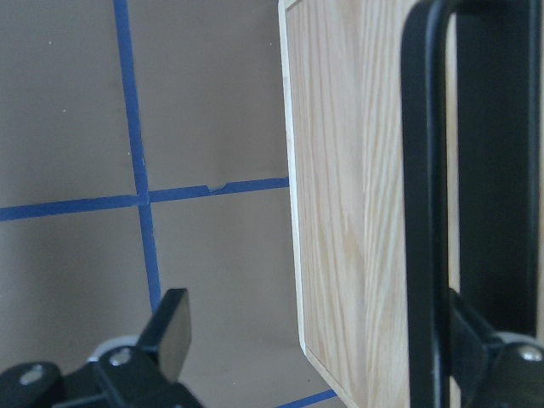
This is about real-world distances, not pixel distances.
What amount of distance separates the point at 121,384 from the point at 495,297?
0.12 m

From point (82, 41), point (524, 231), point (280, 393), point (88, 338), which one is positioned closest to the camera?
point (524, 231)

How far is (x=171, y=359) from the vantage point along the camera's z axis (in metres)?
0.12

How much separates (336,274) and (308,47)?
17.6 cm

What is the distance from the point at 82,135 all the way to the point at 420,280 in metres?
0.28

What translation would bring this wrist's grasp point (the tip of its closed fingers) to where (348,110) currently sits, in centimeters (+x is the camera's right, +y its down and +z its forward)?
(3.4, -9.9, 10.2)

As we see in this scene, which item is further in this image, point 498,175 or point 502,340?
point 498,175

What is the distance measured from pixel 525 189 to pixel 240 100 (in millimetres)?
260

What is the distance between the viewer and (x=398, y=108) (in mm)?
215

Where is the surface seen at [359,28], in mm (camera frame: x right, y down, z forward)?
(48, -104, 236)

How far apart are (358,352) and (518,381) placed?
210 millimetres

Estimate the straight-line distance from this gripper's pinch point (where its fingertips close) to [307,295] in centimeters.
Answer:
21.3

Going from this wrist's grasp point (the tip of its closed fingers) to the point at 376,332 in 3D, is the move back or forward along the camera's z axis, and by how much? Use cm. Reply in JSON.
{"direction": "forward", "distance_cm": 10.1}

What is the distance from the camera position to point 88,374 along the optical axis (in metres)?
0.10

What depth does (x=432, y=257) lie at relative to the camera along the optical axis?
12.4 cm

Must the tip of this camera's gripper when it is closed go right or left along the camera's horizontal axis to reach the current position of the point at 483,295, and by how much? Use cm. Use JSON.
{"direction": "right", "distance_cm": 6.0}

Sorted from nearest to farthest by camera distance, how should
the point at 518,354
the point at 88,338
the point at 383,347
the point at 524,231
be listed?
the point at 518,354 < the point at 524,231 < the point at 383,347 < the point at 88,338

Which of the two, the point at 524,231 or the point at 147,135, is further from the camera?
the point at 147,135

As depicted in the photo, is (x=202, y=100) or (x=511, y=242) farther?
(x=202, y=100)

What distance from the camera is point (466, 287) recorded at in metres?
0.14

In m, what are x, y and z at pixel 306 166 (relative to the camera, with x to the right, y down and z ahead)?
(0.023, -0.031, 0.334)

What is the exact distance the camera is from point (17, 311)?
310mm

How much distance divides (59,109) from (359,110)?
0.22m

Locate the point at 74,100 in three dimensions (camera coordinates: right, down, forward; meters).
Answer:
(-0.154, -0.077, 0.300)

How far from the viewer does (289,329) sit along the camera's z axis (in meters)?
0.40

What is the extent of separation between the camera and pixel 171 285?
0.35 meters

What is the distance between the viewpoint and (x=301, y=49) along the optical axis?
12.42 inches
